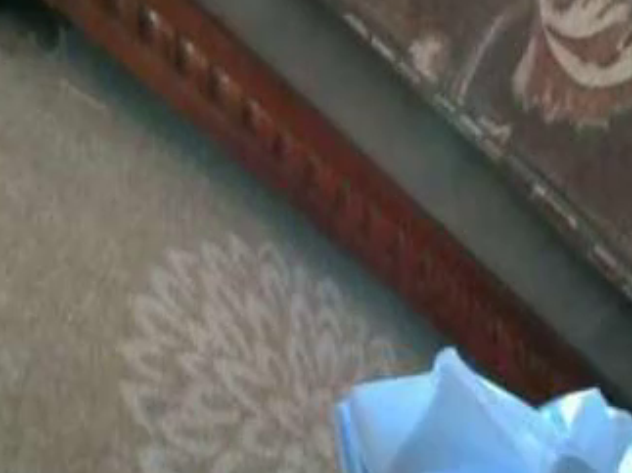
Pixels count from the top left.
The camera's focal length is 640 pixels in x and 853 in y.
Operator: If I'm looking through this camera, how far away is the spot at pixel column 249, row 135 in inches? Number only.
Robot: 27.0
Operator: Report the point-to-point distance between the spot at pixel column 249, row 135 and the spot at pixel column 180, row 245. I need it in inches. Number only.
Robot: 4.5
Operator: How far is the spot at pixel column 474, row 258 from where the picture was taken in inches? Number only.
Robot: 29.7
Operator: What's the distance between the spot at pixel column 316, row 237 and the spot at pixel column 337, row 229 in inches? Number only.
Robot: 5.5
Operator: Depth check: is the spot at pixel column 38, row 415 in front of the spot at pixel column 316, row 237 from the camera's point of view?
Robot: Yes
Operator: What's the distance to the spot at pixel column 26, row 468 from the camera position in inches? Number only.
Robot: 17.5
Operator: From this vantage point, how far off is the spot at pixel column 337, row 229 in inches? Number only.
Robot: 28.6
